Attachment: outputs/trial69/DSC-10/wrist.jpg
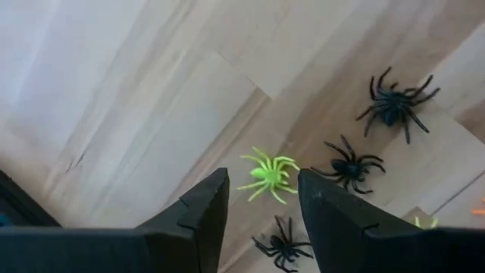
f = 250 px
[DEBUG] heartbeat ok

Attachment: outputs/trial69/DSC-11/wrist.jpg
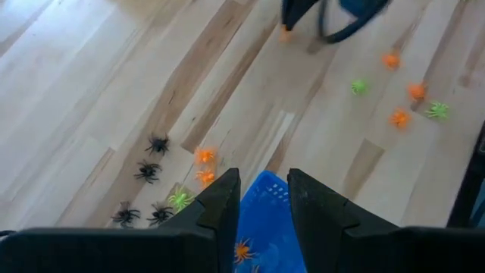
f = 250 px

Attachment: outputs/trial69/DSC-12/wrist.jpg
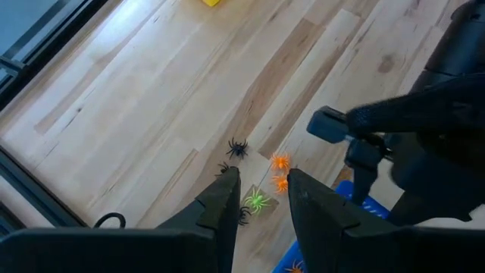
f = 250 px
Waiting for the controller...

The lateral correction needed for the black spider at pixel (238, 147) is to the left.
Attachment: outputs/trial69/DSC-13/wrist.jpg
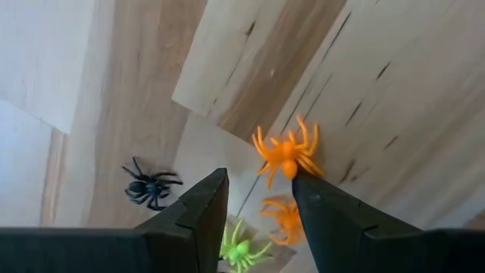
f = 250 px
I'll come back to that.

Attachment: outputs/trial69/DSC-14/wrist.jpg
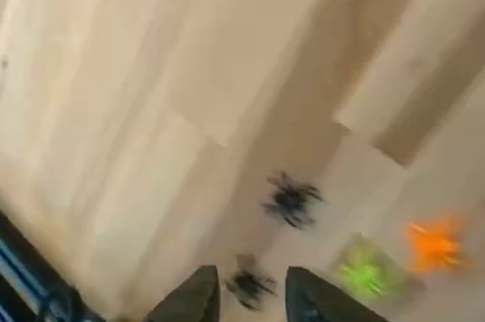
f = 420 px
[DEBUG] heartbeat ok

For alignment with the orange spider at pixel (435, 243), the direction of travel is right.
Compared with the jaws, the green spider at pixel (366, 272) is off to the right.
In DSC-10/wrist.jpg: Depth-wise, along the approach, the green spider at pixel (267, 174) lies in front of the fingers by 0.02 metres.
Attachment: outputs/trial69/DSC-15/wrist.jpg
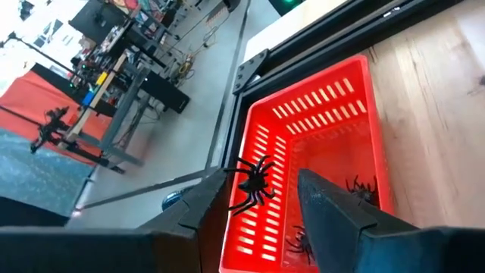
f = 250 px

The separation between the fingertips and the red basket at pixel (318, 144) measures 0.14 metres.
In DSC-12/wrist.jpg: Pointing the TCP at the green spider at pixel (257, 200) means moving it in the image down.
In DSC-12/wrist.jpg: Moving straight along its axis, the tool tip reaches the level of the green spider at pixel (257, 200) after 0.18 metres.
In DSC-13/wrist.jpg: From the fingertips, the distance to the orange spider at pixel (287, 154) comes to 0.02 metres.
